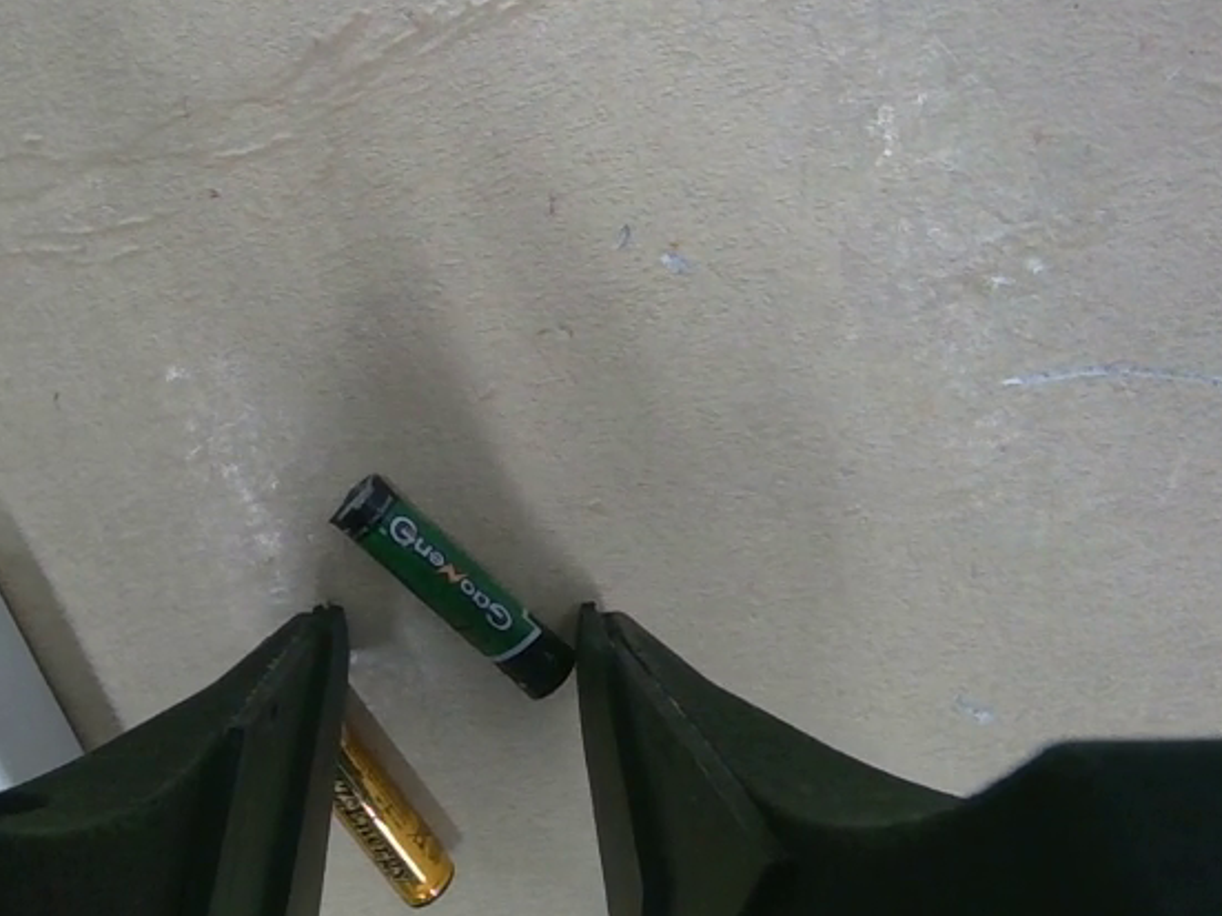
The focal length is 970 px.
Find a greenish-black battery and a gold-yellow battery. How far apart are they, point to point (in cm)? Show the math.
Greenish-black battery: at (400, 540), depth ~ 14.2 cm
Gold-yellow battery: at (382, 819), depth ~ 15.6 cm
Gap across the image ~ 4.7 cm
Depth gap = 15.6 - 14.2 = 1.4 cm
Total distance = sqrt(gap across the image**2 + depth gap**2) = sqrt(4.7**2 + 1.4**2) = 4.9 cm
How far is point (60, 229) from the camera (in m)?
0.138
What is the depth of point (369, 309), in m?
0.141
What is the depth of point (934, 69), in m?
0.130
